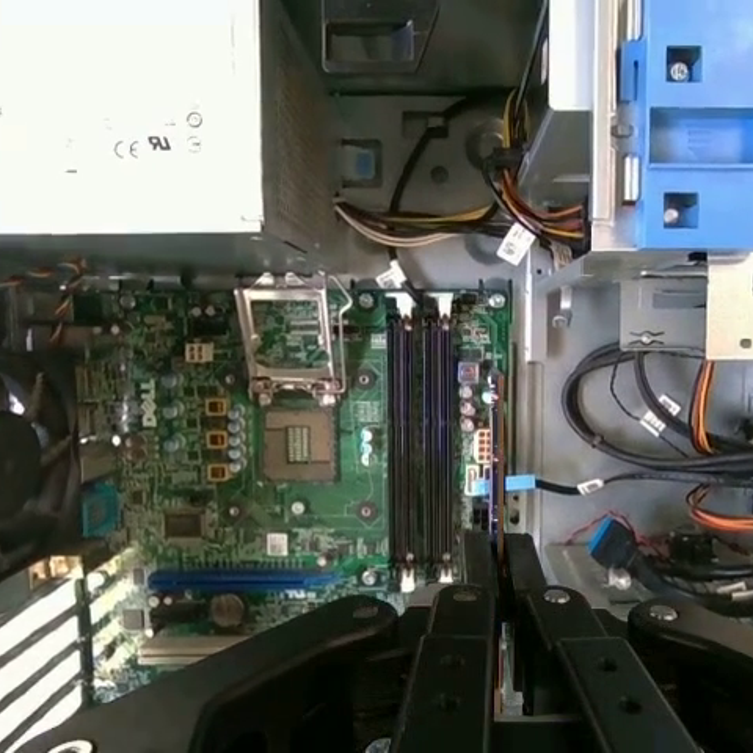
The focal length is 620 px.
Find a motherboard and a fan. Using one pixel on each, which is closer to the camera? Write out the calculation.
Motherboard: at (298, 432), depth ≈ 34.7 cm
Fan: at (16, 474), depth ≈ 25.7 cm
Comparison: 25.7 < 34.7
Answer: fan
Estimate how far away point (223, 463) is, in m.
0.348
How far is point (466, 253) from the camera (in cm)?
35.1
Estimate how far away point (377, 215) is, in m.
0.333
